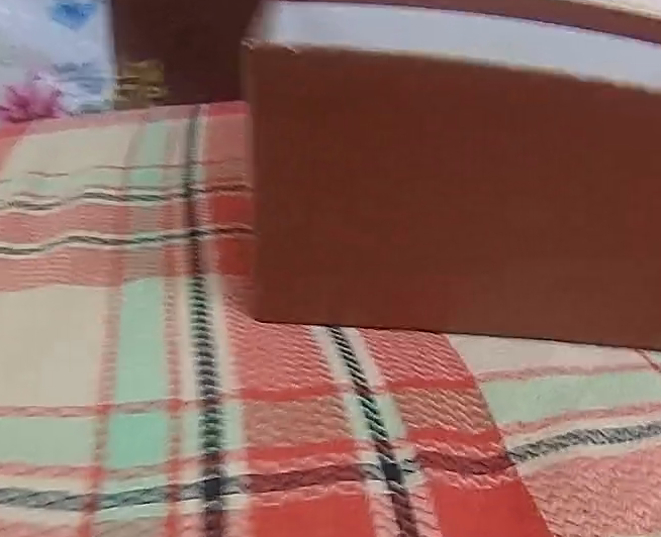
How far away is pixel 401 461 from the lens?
20.7cm

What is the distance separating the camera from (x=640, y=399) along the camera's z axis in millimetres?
242

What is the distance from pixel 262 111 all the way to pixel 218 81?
12.32 inches

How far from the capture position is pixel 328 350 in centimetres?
25.5

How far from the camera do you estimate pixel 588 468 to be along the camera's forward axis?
20.9 centimetres

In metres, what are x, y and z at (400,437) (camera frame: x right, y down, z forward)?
(0.021, 0.048, 0.215)

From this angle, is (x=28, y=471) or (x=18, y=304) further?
(x=18, y=304)

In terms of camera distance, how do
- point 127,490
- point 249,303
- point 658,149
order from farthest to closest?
point 249,303 → point 658,149 → point 127,490

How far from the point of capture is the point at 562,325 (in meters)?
0.27

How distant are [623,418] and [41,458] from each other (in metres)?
0.18

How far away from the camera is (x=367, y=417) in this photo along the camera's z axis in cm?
22.3

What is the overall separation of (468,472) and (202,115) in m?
0.34

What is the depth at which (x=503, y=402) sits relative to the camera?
23.5 cm

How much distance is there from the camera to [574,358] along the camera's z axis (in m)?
0.26

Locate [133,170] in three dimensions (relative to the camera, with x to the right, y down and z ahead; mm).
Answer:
(-102, -55, 393)

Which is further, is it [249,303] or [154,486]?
[249,303]

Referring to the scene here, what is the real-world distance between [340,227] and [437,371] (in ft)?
0.19

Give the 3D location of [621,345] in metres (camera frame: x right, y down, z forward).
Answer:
(0.110, 0.024, 0.270)

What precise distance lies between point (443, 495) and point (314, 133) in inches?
4.44

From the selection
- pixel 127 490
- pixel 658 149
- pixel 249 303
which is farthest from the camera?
pixel 249 303

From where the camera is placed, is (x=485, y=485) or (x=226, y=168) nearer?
(x=485, y=485)

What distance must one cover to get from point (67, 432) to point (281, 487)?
0.07 metres

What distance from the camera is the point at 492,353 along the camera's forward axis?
26.0cm
